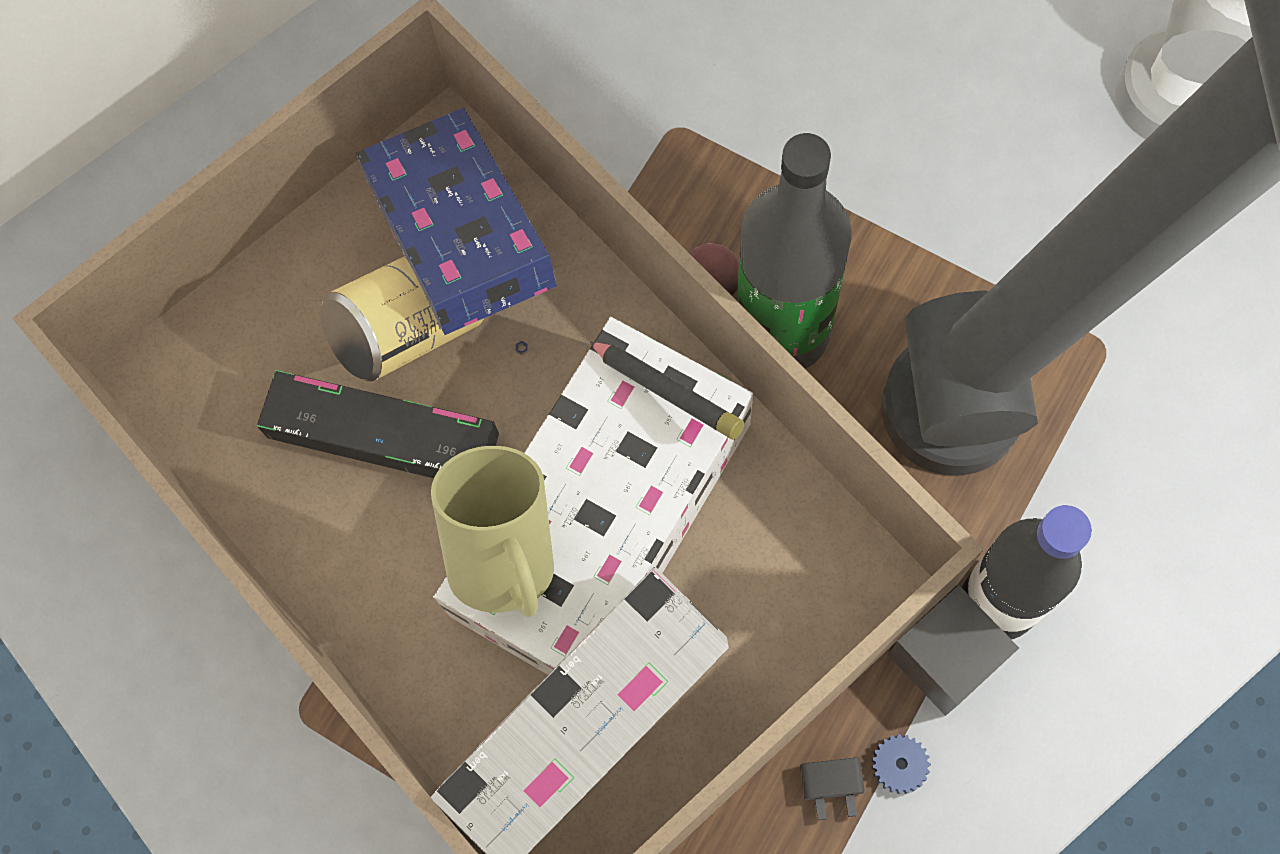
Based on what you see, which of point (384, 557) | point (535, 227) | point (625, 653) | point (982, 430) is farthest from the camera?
point (535, 227)

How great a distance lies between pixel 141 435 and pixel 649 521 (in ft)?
1.352

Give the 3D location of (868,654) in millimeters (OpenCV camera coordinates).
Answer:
(154, 153, 1064)

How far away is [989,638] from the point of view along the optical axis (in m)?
1.123

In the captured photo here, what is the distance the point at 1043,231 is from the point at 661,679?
1.684 feet

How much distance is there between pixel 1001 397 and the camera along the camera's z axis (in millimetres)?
1101

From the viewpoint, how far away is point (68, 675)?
1204mm

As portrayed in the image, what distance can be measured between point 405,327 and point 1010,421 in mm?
447

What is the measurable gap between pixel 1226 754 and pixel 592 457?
127.2 cm

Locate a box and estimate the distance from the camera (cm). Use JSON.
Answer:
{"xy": [456, 220], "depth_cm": 118.4}

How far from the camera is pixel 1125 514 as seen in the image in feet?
3.968

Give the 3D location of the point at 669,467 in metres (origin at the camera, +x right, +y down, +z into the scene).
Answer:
(0.021, 0.029, 1.148)

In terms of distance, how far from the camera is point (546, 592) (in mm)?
1123

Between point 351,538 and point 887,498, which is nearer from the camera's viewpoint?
point 887,498

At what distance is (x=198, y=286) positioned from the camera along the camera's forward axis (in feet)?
4.237

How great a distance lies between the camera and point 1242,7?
44.68 inches

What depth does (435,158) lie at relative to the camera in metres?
1.219

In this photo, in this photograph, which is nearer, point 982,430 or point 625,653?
point 625,653
